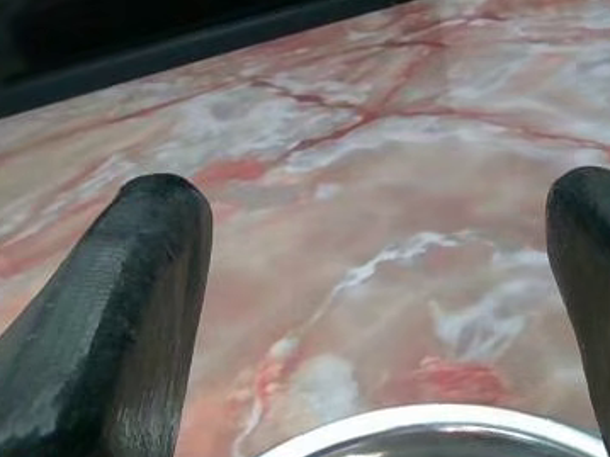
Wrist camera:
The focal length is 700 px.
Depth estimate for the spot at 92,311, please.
6.9 cm
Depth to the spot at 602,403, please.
8.7 cm
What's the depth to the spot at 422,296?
32.0 cm
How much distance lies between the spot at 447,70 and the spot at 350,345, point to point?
33.9 cm
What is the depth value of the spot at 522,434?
18.4 cm
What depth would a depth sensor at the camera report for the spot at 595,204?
9.2 cm
